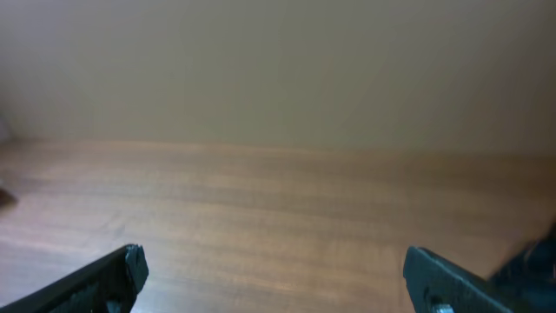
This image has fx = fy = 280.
1. I want to know how far point (493, 103) is from the camera. Give it in millimetres.
531 millimeters
2. How long would a straight line from point (493, 103) to point (410, 51) be (millimetres)?
190 millimeters
3. Depth-wise, which is further back, point (197, 200) or point (248, 283)?
point (197, 200)
